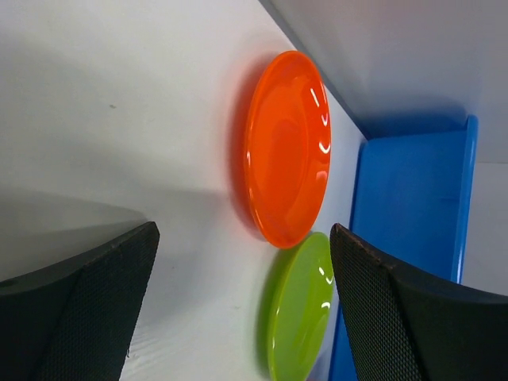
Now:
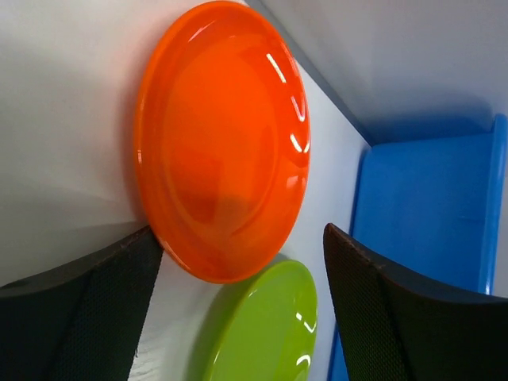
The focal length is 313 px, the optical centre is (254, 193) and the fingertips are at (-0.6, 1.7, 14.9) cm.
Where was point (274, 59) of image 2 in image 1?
[313, 91]
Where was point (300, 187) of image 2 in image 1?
[324, 178]
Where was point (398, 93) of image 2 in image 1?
[392, 96]
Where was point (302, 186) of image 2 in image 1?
[325, 177]
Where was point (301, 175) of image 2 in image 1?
[324, 170]
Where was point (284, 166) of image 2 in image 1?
[314, 164]
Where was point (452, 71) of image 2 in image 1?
[435, 82]
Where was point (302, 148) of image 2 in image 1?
[326, 150]
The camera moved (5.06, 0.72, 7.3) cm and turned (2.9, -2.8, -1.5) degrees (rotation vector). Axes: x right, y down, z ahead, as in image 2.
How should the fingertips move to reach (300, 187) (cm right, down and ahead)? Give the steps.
In image 1: (324, 178)
Lens distortion: small
Corrected for the turn = (324, 178) rotated by (-2.9, 2.8, 1.5) degrees = (340, 196)
Parallax in x = 340 − 300 = 40 px
Pixels from centre = 340 − 254 = 86 px
Depth = (focal length × move right − pixels from centre × move ahead) ÷ parallax = (313 × 5.06 − 86 × 7.3) ÷ 40 = (1583.78 − 627.8) ÷ 40 = 955.98 ÷ 40 = 23.9 cm
Right of the camera = (x − centre x) × depth ÷ focal length = (300 − 254) × 23.9 ÷ 313 = 3.5 cm
Down from the camera = (y − centre y) × depth ÷ focal length = (187 − 193) × 23.9 ÷ 313 = -0.5 cm
From the fingertips = (right, down, depth) − fingertips = (3.5, -0.5, 23.9) − (-0.6, 1.7, 14.9) = (4.1, -2.2, 9.0) cm
Between the fingers? no
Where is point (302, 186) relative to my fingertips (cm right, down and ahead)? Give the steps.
In image 1: (325, 177)
Lens distortion: small
Corrected for the turn = (325, 177) rotated by (-2.9, 2.8, 1.5) degrees = (341, 195)
Parallax in x = 341 − 302 = 39 px
Pixels from centre = 341 − 254 = 87 px
Depth = (focal length × move right − pixels from centre × move ahead) ÷ parallax = (313 × 5.06 − 87 × 7.3) ÷ 39 = (1583.78 − 635.1) ÷ 39 = 948.68 ÷ 39 = 24.3 cm
Right of the camera = (x − centre x) × depth ÷ focal length = (302 − 254) × 24.3 ÷ 313 = 3.7 cm
Down from the camera = (y − centre y) × depth ÷ focal length = (186 − 193) × 24.3 ÷ 313 = -0.5 cm
From the fingertips = (right, down, depth) − fingertips = (3.7, -0.5, 24.3) − (-0.6, 1.7, 14.9) = (4.3, -2.2, 9.4) cm
Between the fingers? no
